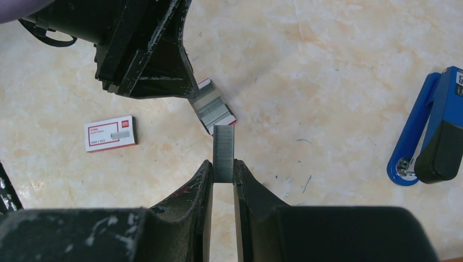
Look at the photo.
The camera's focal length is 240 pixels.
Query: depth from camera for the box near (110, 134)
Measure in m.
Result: Around 0.315 m.
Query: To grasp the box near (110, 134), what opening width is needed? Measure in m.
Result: 0.040 m wide.
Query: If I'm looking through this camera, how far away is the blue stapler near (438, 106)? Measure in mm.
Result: Roughly 266 mm from the viewpoint.
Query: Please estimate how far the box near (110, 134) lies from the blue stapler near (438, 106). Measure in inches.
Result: Looks like 15.9 in.
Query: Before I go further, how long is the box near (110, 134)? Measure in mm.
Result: Somewhere around 71 mm.
